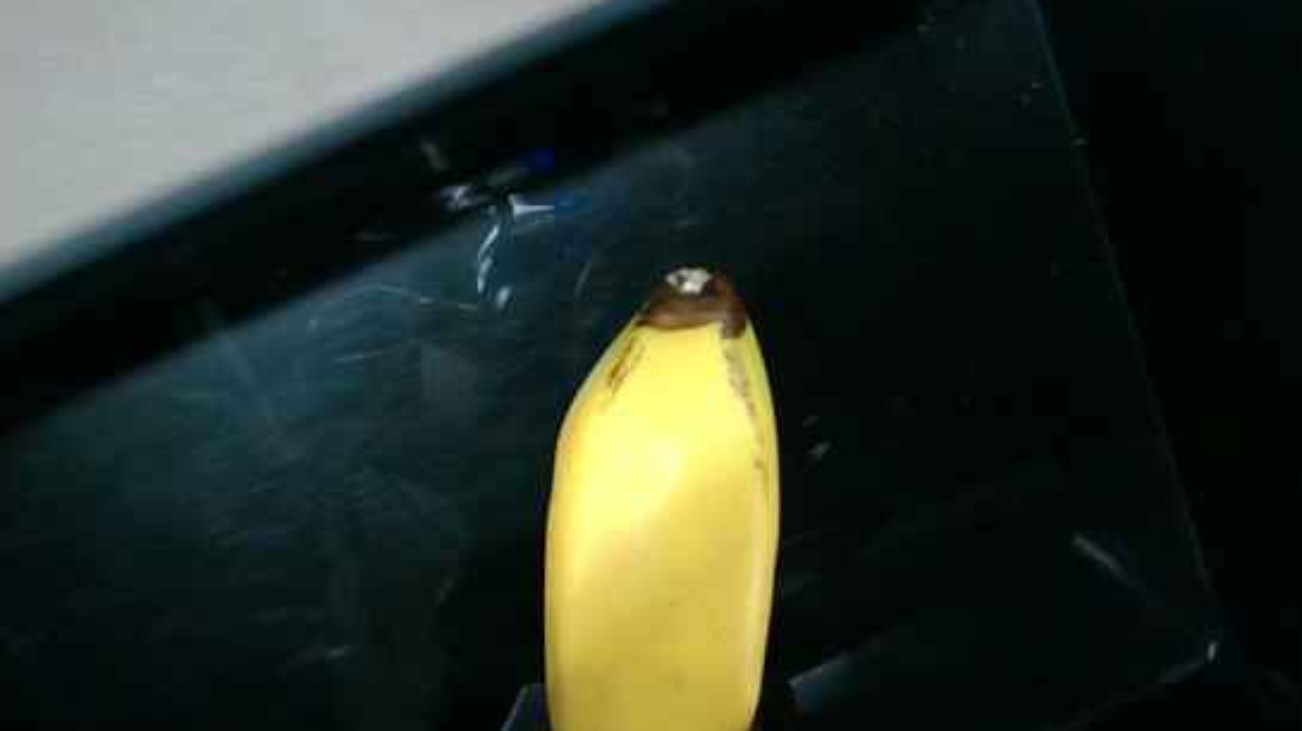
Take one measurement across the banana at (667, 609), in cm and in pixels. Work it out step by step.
True size ≈ 3.4 cm
Edges: (544, 605), (769, 614)
Size in pixels = sqrt((769 - 544)^2 + (614 - 605)^2) = 225 px
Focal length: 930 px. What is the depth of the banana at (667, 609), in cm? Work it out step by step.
Depth = focal length * true size / size in pixels = 930 * 3.4 / 225 = 14.1 cm
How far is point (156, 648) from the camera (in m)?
0.233
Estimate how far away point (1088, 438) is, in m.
0.258
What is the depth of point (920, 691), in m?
0.269
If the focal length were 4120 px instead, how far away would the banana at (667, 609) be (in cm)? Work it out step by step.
Depth = focal length * true size / size in pixels = 4120 * 3.4 / 225 = 62.3 cm
